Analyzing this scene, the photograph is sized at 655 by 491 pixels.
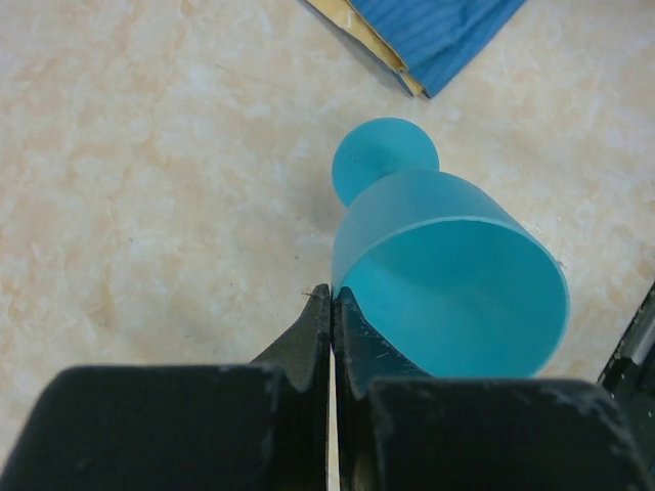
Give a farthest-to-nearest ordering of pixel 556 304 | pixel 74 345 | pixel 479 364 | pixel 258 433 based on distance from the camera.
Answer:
pixel 74 345
pixel 479 364
pixel 556 304
pixel 258 433

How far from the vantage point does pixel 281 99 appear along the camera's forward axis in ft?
1.271

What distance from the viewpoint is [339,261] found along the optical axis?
0.145 m

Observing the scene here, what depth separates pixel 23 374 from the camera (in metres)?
0.396

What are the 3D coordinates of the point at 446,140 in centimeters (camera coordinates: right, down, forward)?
(10.9, -10.1, 38.1)

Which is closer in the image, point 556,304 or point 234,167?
point 556,304

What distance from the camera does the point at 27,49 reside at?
1.305ft

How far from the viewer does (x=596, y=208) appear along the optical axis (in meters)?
0.375

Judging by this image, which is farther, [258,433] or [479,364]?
[479,364]

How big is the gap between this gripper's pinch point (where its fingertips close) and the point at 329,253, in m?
0.236

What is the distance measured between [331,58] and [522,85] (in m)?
0.185

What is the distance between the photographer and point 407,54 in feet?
1.140

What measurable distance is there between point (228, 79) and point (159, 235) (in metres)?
0.168

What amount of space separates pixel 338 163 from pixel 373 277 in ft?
0.340

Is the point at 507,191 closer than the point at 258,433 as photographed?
No

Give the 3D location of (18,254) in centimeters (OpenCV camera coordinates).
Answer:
(-31.5, 0.8, 39.7)

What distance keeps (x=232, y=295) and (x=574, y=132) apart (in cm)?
36.2

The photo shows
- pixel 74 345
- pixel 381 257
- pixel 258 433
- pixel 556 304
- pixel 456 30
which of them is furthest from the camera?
pixel 74 345

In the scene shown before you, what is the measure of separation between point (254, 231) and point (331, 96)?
5.91 inches

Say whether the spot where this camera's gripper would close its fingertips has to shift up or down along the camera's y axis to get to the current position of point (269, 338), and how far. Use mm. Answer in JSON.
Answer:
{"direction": "down", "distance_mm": 70}

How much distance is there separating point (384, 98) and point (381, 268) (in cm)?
23.8

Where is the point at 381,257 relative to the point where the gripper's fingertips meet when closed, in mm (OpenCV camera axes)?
(24, -13, 54)

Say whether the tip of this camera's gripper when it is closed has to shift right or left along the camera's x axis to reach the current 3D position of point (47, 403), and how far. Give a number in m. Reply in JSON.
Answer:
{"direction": "left", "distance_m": 0.025}

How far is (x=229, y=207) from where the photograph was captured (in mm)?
389

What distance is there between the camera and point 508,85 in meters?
0.379

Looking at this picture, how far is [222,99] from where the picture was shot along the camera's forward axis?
390 millimetres

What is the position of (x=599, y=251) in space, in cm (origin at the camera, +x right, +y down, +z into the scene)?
(25.2, 0.5, 37.5)
